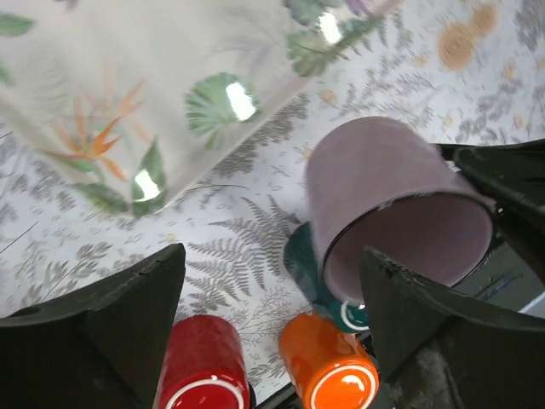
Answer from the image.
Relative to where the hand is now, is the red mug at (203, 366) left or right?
left
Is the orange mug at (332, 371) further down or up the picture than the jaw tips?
The orange mug at (332, 371) is further down in the picture.
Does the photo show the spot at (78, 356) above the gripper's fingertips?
No.
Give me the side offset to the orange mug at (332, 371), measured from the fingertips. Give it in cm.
5.8 cm right, more or less.
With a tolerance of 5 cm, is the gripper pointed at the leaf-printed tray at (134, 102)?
No.
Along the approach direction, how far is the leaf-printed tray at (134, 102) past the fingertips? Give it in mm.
Around 175 mm forward.
